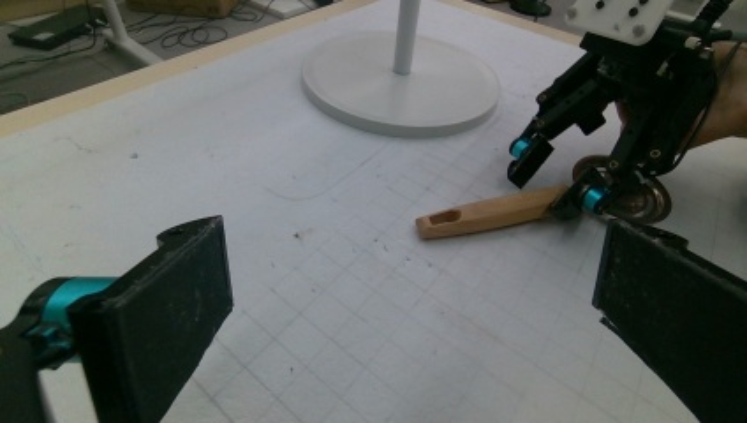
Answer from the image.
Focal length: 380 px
Quick check: width of the wooden handle located at (x=494, y=214) (mm)? 20 mm
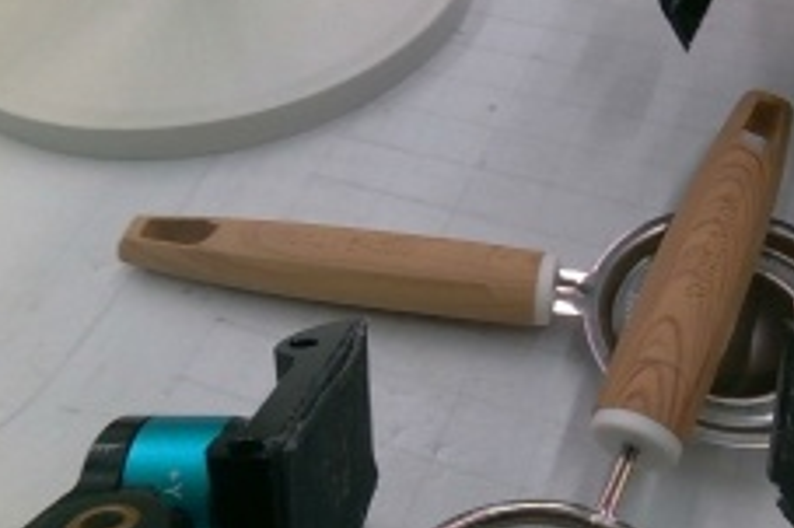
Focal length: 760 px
Quick check: width of the handle located at (x=435, y=277) (mm)? 19 mm
